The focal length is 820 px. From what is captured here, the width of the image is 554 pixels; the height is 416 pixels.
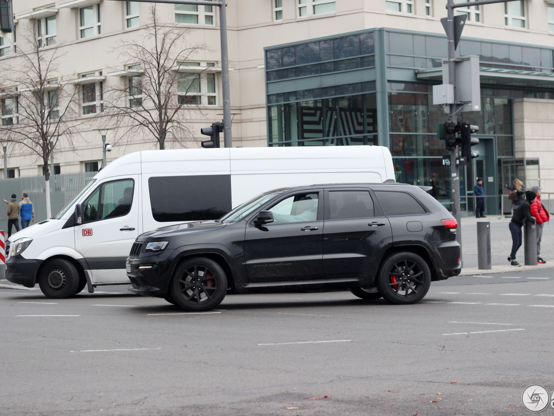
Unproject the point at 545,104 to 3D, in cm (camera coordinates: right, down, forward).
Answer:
(1351, -521, 4089)

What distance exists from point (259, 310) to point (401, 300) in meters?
2.03

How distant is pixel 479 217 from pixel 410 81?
698 cm

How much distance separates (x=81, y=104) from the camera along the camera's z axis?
41.3m

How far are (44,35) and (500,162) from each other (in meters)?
24.7

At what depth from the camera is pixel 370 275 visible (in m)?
11.5

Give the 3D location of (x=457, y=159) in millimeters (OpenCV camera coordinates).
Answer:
(4509, -1203, 20318)

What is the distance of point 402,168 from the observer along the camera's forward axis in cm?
3494

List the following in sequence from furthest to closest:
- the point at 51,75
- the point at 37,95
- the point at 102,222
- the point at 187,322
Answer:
the point at 51,75
the point at 37,95
the point at 102,222
the point at 187,322

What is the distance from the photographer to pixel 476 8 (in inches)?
1594

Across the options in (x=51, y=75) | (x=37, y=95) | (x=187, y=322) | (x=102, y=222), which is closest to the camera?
(x=187, y=322)

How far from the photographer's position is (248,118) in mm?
40634

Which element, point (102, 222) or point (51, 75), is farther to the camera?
point (51, 75)

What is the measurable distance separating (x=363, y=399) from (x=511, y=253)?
13.1m

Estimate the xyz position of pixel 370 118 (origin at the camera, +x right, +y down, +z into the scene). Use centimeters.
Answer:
(397, -382, 3473)

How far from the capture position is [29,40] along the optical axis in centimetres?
3904

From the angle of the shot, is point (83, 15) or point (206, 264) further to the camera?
point (83, 15)

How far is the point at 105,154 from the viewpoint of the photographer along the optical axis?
40549 mm

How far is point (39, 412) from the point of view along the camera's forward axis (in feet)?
18.6

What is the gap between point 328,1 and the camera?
123 ft

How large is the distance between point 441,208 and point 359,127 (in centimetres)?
2337

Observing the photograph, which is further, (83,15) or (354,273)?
(83,15)

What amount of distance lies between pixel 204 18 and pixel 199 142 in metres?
6.18
